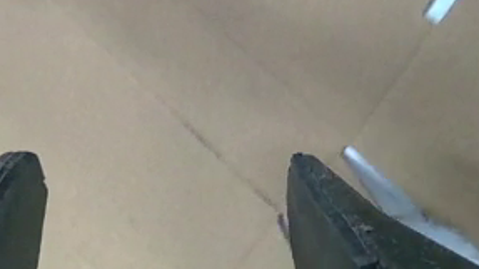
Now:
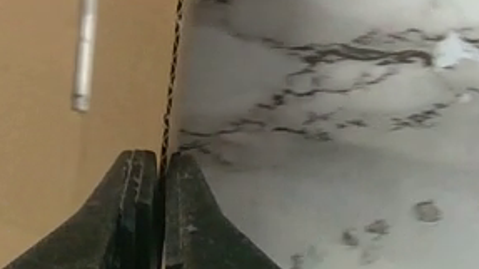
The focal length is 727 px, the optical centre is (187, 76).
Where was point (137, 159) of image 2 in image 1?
on the gripper
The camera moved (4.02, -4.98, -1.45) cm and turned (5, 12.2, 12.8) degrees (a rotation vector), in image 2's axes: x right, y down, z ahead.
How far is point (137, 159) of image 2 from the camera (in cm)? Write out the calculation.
Match in image 1: it moves with the camera, so can't triangulate
Depth by eye ≈ 13.8 cm
